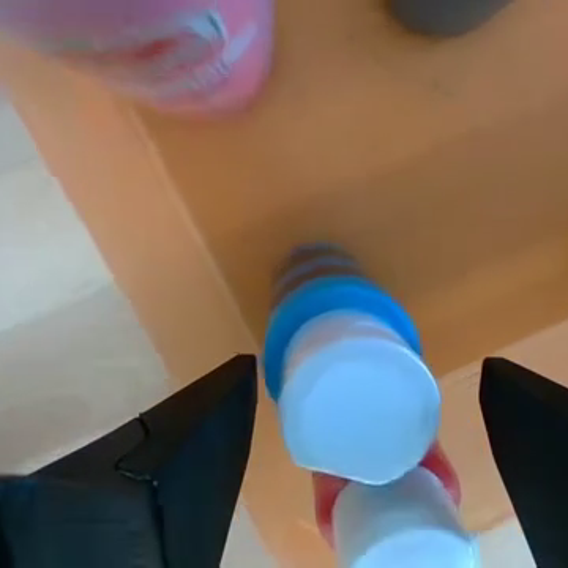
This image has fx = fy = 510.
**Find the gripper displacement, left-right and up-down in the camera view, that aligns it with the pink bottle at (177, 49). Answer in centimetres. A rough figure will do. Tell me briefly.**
You'd go 3 centimeters to the left and 6 centimeters up.

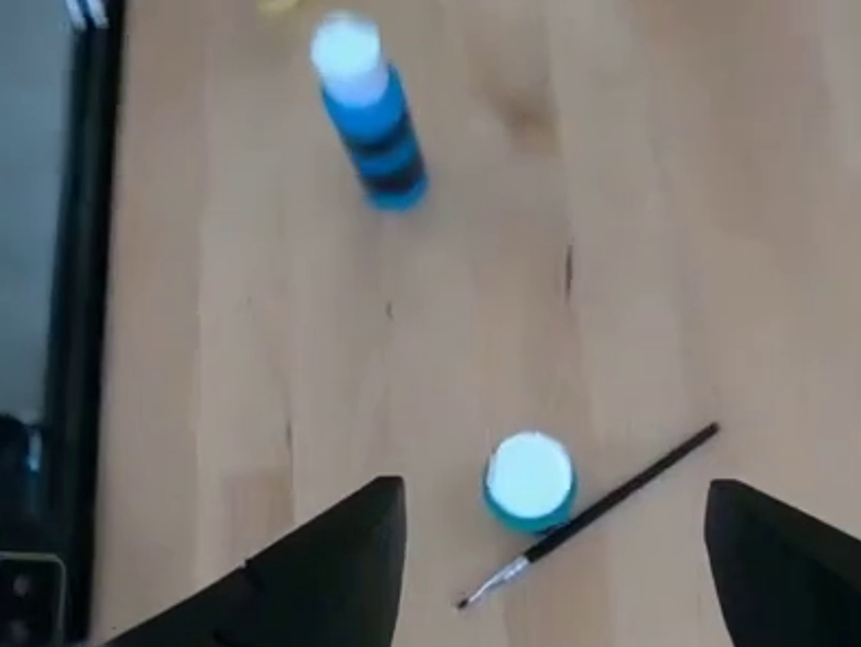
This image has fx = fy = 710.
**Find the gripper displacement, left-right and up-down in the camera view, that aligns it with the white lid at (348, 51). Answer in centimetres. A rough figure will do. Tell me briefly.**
You'd go 7 centimeters to the left and 8 centimeters up.

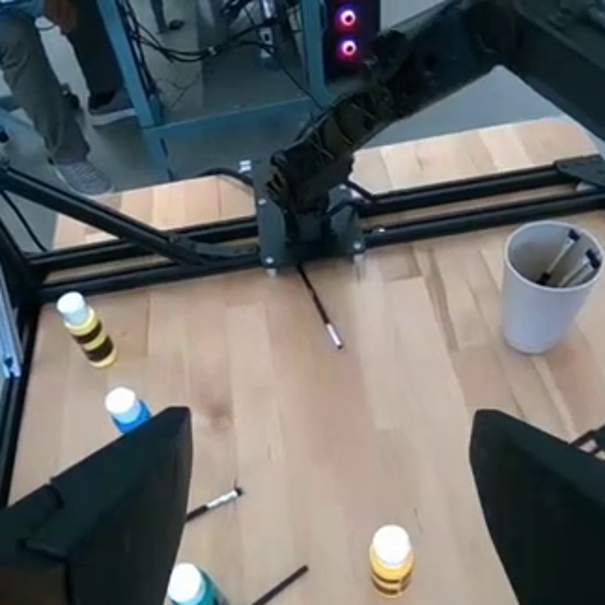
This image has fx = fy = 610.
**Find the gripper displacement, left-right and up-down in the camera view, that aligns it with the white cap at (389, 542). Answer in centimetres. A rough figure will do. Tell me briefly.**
You'd go 7 centimeters to the right and 24 centimeters down.

